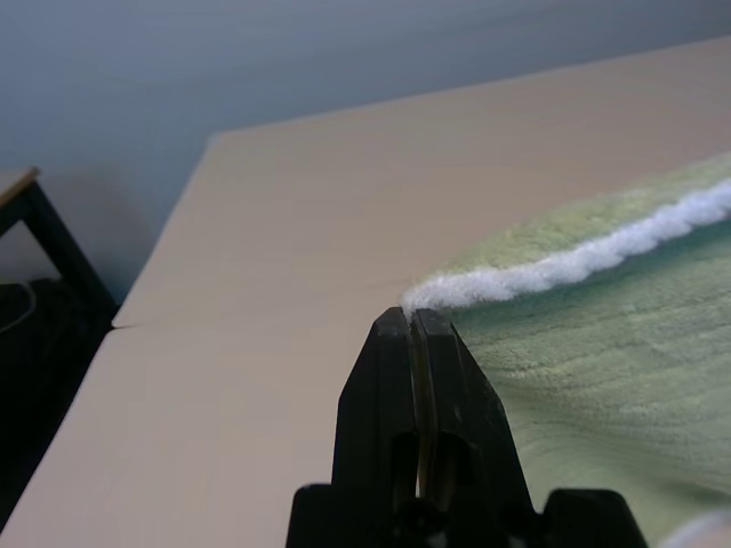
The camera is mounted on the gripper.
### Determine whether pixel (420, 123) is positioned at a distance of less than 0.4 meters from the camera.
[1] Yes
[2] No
[2] No

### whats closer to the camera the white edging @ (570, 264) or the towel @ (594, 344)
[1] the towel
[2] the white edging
[2] the white edging

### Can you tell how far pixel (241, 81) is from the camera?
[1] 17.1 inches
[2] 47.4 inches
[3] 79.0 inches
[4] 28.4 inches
[2] 47.4 inches

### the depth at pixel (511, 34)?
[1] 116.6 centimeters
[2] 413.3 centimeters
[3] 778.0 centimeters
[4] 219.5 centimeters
[1] 116.6 centimeters

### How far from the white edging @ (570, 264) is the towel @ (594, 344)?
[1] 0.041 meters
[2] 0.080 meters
[1] 0.041 meters

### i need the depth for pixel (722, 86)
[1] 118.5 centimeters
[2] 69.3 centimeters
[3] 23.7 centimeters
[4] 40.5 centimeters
[2] 69.3 centimeters

